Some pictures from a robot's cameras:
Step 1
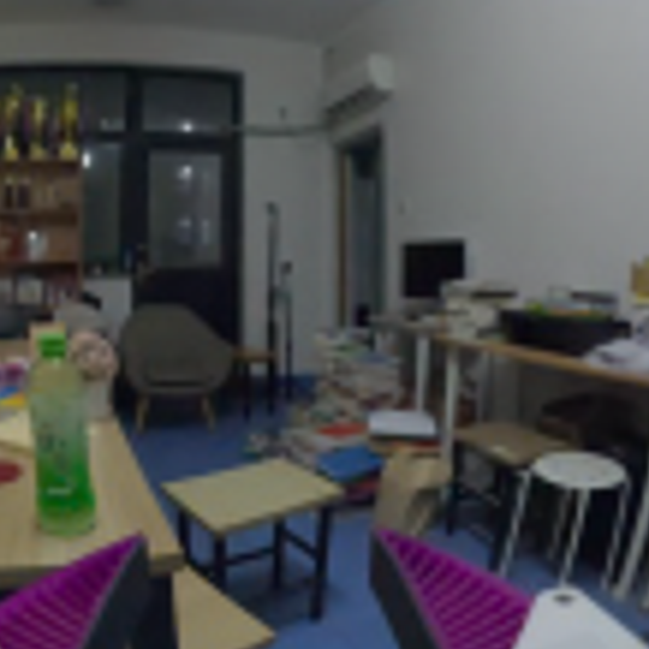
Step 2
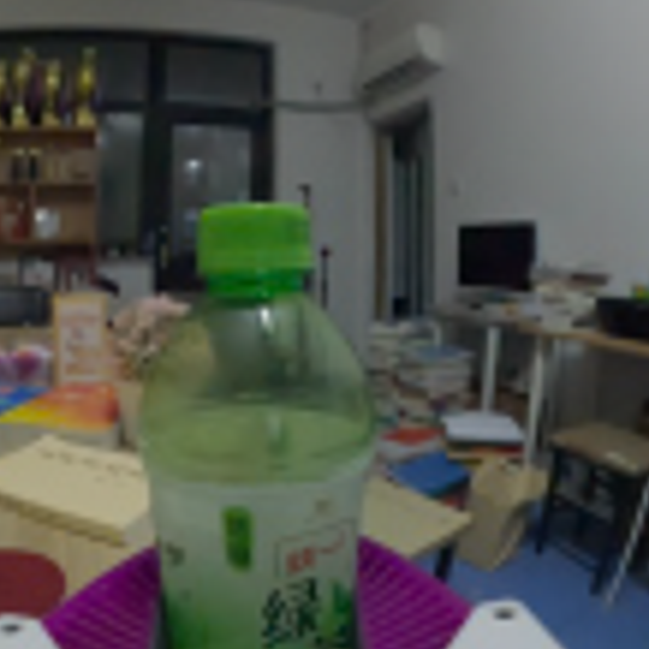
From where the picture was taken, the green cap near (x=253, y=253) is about 10 cm away.
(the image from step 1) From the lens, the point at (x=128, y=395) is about 352 cm away.
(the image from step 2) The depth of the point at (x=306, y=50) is 371 cm.
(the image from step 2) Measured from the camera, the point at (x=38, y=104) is 274 cm away.
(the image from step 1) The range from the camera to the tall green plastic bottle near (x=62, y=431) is 46 cm.
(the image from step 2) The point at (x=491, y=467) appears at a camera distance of 164 cm.
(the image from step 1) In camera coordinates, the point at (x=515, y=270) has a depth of 244 cm.
